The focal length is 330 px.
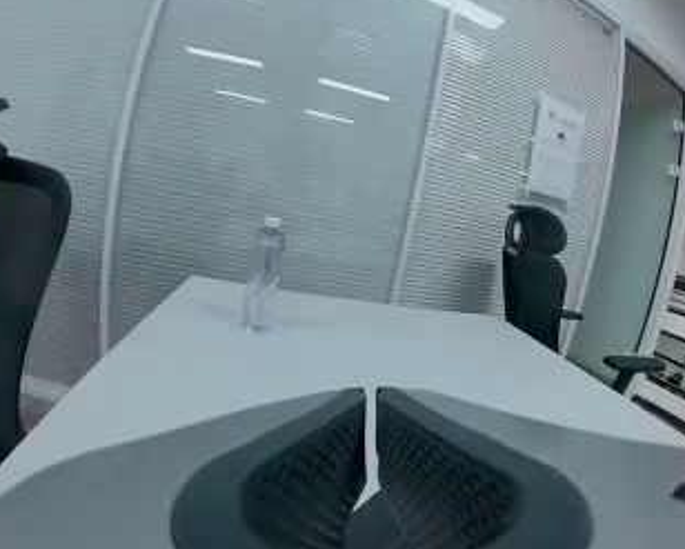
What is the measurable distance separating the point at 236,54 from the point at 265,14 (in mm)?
183

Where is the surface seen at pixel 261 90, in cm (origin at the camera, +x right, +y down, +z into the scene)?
(-28.7, -62.7, 102.8)

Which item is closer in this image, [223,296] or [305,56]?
[223,296]

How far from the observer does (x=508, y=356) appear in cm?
76.2

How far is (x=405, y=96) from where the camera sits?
3.688ft

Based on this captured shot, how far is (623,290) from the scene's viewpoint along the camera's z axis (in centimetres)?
176.1

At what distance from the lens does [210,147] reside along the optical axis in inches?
41.32

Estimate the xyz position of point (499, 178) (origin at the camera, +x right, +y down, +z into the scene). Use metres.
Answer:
(0.664, -0.396, 1.284)

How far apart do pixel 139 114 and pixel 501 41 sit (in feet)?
4.807

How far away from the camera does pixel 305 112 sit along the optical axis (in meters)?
1.076

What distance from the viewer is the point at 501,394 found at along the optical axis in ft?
1.908

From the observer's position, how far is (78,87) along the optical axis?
89.4cm

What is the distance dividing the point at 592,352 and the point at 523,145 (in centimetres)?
151.1

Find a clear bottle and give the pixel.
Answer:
(263, 276)

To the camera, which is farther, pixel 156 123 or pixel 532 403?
pixel 156 123

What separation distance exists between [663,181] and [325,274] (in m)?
2.314

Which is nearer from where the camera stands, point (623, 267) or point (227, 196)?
point (227, 196)

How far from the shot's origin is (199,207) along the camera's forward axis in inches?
43.16
